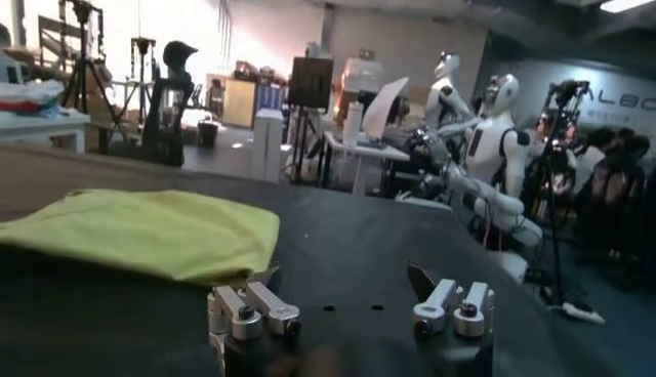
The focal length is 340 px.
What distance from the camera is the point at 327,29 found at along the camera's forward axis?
23.240 feet

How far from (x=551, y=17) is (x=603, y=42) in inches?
41.99

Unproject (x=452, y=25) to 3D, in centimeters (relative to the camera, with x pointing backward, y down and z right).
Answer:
(-702.2, -354.5, 257.6)

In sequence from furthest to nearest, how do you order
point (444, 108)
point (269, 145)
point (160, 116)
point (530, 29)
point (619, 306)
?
point (530, 29) → point (444, 108) → point (619, 306) → point (160, 116) → point (269, 145)

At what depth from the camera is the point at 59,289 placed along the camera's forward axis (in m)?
0.31

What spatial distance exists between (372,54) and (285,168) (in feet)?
13.06

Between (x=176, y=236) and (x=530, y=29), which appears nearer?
(x=176, y=236)

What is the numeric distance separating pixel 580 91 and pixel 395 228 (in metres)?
2.21

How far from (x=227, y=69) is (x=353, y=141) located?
6720 millimetres

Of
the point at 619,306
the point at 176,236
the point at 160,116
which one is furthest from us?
the point at 619,306

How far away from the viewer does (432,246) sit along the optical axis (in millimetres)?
548

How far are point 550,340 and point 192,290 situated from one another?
37.2 centimetres

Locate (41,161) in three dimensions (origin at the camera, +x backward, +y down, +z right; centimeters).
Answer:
(-63.6, -6.3, -54.9)

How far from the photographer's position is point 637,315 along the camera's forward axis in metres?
2.10

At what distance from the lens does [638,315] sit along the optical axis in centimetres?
210.2

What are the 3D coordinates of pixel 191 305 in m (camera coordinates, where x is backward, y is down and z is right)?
(-0.315, 0.105, -0.130)

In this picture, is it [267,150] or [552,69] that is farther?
[552,69]

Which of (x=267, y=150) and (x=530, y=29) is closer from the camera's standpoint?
(x=267, y=150)

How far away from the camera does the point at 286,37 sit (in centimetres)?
727.4

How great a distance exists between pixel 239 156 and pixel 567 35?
693.0cm

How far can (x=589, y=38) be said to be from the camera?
664.8 cm

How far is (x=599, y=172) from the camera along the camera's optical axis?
258.2 centimetres

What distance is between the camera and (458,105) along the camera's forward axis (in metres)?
2.70
